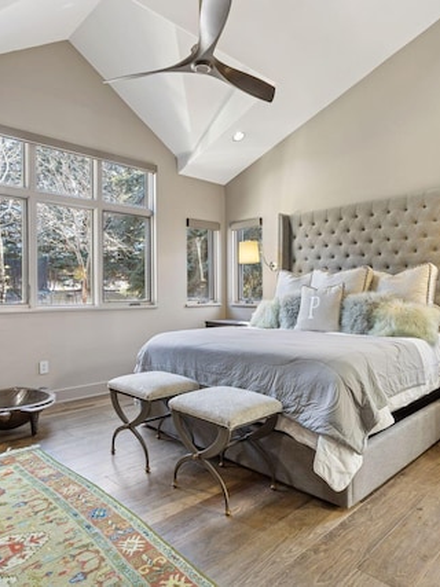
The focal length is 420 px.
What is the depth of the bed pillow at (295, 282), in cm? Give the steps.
Edge pixels: (276, 283), (309, 283)
True span ≈ 35.7 cm
Span in pixels = 309 - 276 = 33 px
Distance = focal length · true span / span in pixels = 420 · 35.7 / 33 = 454.4 cm
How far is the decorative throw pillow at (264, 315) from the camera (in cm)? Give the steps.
Edge pixels: (249, 323), (279, 323)
True span ≈ 29.9 cm
Span in pixels = 279 - 249 = 30 px
Distance = focal length · true span / span in pixels = 420 · 29.9 / 30 = 418.6 cm
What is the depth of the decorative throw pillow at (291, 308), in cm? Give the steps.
Edge pixels: (289, 292), (289, 329)
True span ≈ 34.4 cm
Span in pixels = 329 - 292 = 37 px
Distance = focal length · true span / span in pixels = 420 · 34.4 / 37 = 390.5 cm
